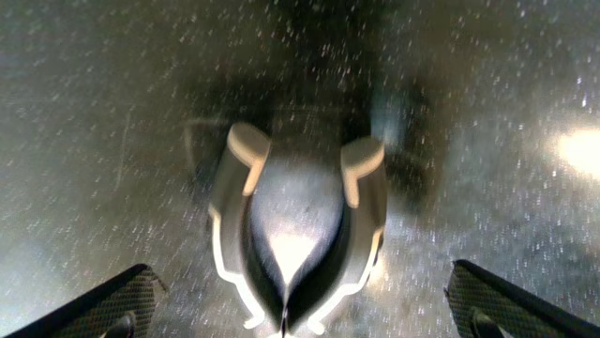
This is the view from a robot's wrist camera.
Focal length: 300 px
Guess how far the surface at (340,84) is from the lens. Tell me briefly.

The surface at (340,84) has a depth from the camera of 3.5 inches.

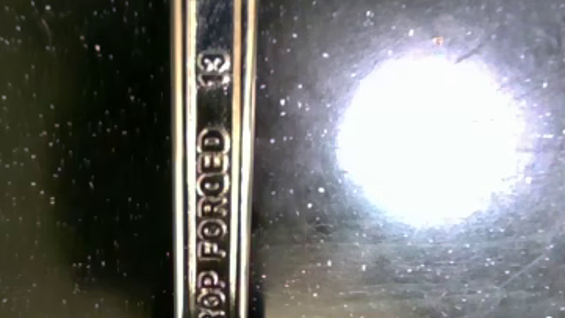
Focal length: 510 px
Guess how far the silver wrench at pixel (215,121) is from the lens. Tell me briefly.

The silver wrench at pixel (215,121) has a depth from the camera of 2.9 inches.

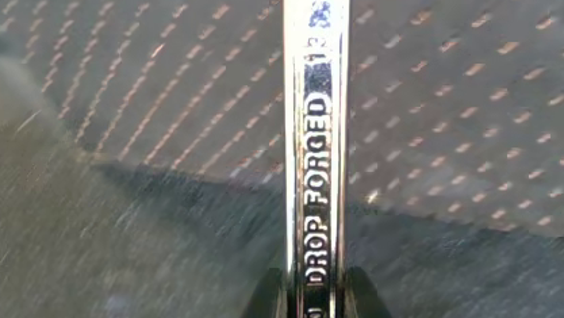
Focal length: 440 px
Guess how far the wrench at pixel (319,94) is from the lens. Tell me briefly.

The wrench at pixel (319,94) has a depth from the camera of 3.2 inches.

